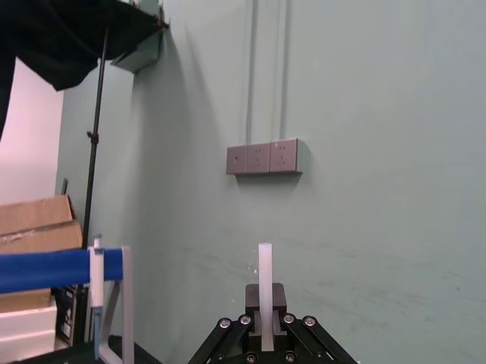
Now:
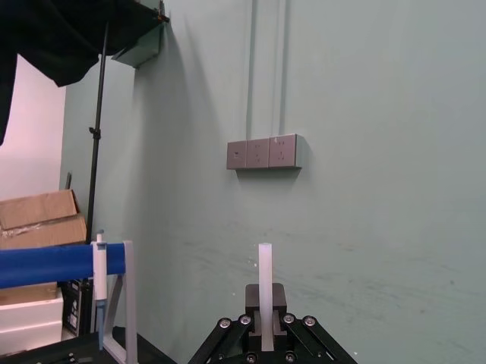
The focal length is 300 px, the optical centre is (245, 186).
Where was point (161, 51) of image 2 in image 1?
[160, 57]
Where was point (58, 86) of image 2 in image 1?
[57, 90]
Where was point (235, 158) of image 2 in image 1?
[234, 163]
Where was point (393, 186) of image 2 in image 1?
[396, 190]
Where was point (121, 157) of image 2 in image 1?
[119, 162]
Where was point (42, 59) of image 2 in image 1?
[41, 63]
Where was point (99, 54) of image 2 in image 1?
[99, 59]
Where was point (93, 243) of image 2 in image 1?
[90, 248]
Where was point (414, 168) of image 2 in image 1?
[417, 173]
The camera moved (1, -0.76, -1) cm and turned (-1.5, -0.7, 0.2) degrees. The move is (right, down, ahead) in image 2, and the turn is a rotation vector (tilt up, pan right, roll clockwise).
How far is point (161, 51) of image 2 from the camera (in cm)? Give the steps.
Same point in image 1: (160, 57)
Lens distortion: small
With the camera's turn undone = (160, 57) rotated by (1.5, 0.7, -0.2) degrees = (163, 48)
Shift in y = 48 - 51 = -3 px, too small to triangulate
Estimated depth ≈ 135.0 cm
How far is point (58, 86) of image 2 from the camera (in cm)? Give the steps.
Same point in image 1: (57, 90)
Lens distortion: small
With the camera's turn undone = (57, 90) rotated by (1.5, 0.7, -0.2) degrees = (60, 83)
Shift in y = 83 - 86 = -3 px, too small to triangulate
Estimated depth ≈ 113.2 cm
